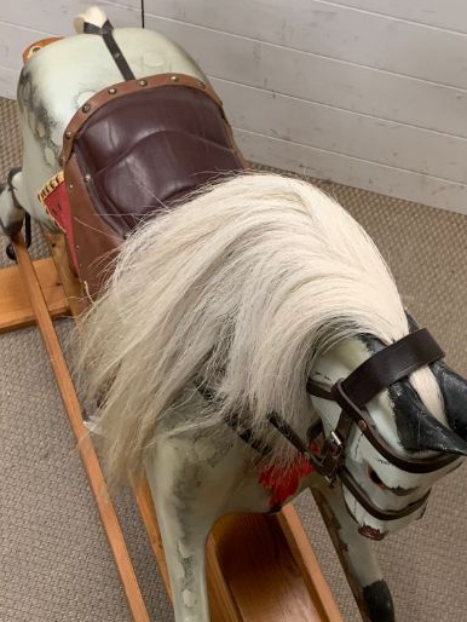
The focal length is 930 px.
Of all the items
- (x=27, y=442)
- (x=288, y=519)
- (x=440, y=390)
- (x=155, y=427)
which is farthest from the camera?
(x=27, y=442)

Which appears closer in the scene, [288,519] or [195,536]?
[195,536]

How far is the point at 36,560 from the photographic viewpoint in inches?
67.0

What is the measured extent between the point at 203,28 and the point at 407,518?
1.37 metres

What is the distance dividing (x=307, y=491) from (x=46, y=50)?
93 centimetres

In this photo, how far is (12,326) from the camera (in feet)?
6.36

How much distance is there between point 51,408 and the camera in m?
1.87

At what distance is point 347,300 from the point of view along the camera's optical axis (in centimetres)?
82

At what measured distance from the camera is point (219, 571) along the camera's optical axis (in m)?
1.29

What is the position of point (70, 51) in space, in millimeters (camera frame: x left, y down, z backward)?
(235, -374, -1353)

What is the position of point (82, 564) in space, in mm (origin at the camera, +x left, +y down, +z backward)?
(278, 468, -1702)

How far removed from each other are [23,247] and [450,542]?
102cm

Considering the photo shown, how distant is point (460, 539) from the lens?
176 centimetres

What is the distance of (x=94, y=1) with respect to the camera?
6.60 ft

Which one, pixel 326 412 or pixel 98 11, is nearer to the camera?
pixel 326 412

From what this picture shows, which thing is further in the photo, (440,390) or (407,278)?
(407,278)

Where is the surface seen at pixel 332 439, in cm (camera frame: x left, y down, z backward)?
(-9, 12, -86)

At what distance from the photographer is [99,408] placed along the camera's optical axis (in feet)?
3.82

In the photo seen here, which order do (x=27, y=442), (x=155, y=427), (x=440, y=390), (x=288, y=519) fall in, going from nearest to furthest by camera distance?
(x=440, y=390) < (x=155, y=427) < (x=288, y=519) < (x=27, y=442)

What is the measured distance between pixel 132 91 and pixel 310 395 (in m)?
0.57

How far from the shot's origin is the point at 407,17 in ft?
6.02

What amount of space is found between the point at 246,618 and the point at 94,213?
56 centimetres

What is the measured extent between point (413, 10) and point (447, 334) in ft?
2.23
